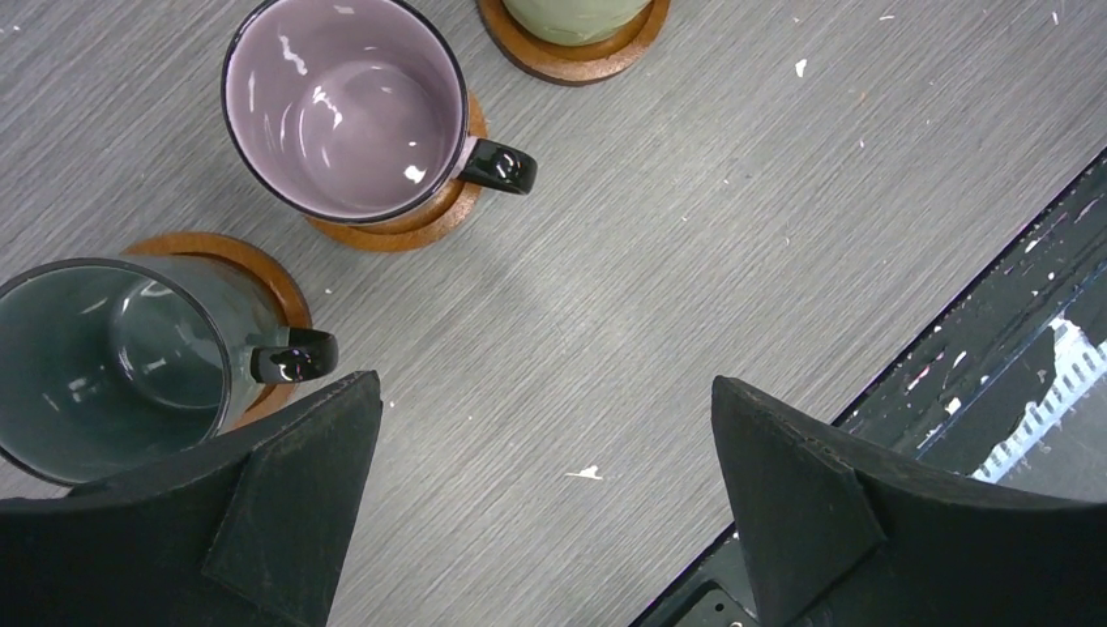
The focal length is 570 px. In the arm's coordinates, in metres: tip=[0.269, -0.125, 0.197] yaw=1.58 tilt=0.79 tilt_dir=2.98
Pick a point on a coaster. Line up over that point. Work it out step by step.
Coaster: at (575, 65)
Going straight down, the gripper lands at: (496, 317)
Error right in the image ≈ 0.042 m
Error up in the image ≈ 0.138 m
Image right, in the arm's axes = (cos(yaw), sin(yaw)) = (cos(1.58), sin(1.58)) = (-0.009, 1.000)
Image up, in the arm's axes = (-sin(yaw), cos(yaw)) = (-1.000, -0.009)
Move = error right × image right + error up × image up = 0.042 × (-0.009, 1.000) + 0.138 × (-1.000, -0.009) = (-0.138, 0.041) m
Target = tip + move = (0.269, -0.125) + (-0.138, 0.041) = (0.131, -0.084) m
Length of the move = √((-0.138)² + 0.041²) = 0.144 m
Lined up to begin with (within 0.02 m)? 0.144 ≥ 0.02, so no
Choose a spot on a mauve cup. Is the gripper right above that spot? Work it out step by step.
Mauve cup: at (343, 84)
Going straight down, the gripper lands at: (496, 317)
Error right in the image ≈ -0.076 m
Error up in the image ≈ 0.120 m
Image right, in the arm's axes = (cos(yaw), sin(yaw)) = (cos(1.58), sin(1.58)) = (-0.009, 1.000)
Image up, in the arm's axes = (-sin(yaw), cos(yaw)) = (-1.000, -0.009)
Move = error right × image right + error up × image up = -0.076 × (-0.009, 1.000) + 0.120 × (-1.000, -0.009) = (-0.119, -0.077) m
Target = tip + move = (0.269, -0.125) + (-0.119, -0.077) = (0.150, -0.202) m
Length of the move = √((-0.119)² + (-0.077)²) = 0.142 m
Lined up (within 0.02 m)? 0.142 ≥ 0.02, so no
